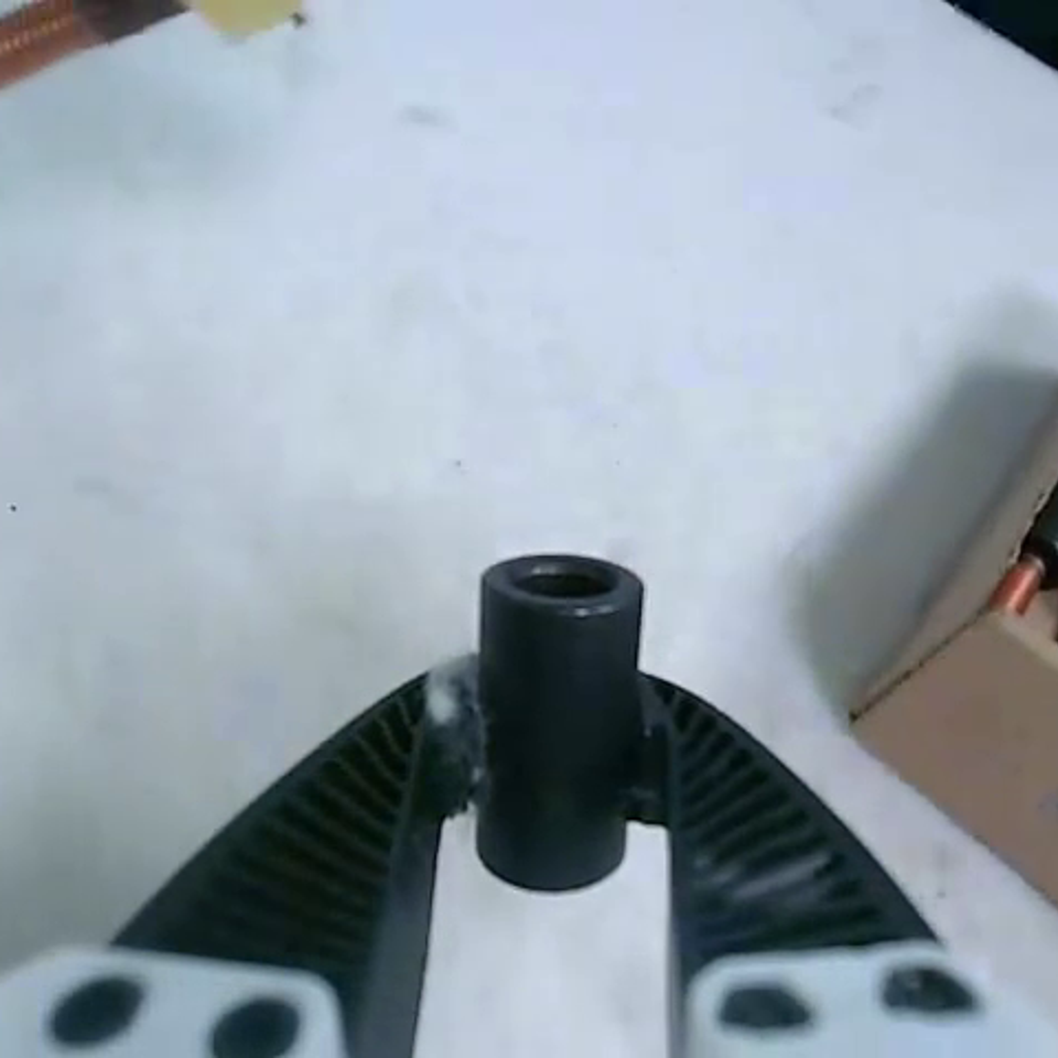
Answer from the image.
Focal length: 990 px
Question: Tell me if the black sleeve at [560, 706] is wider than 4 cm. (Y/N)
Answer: N

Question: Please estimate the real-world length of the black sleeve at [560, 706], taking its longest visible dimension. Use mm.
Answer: around 41 mm

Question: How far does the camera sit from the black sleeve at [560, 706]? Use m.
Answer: The depth is 0.116 m.

